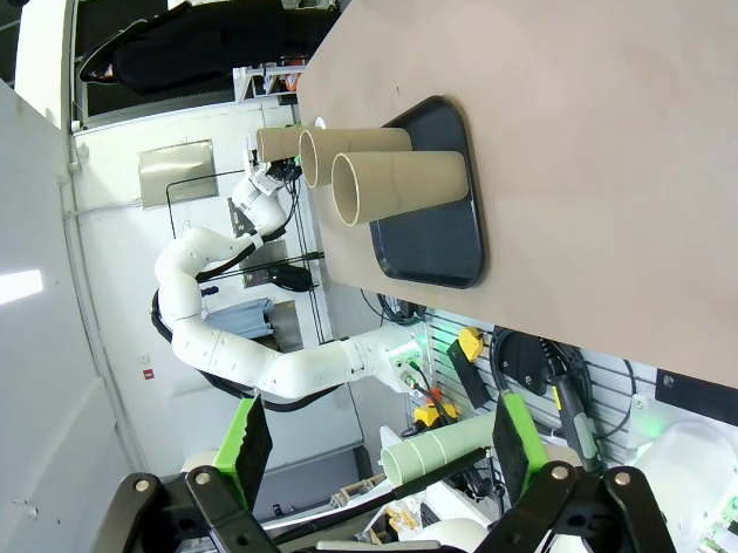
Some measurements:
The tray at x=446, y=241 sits 60 centimeters from the camera.
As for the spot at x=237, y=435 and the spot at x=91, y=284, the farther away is the spot at x=91, y=284.
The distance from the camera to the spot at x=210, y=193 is 410 centimeters.
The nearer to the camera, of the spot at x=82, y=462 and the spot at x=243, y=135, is the spot at x=82, y=462.
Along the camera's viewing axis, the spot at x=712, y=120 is 22 centimeters out.
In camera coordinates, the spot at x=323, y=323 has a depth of 460 centimeters.
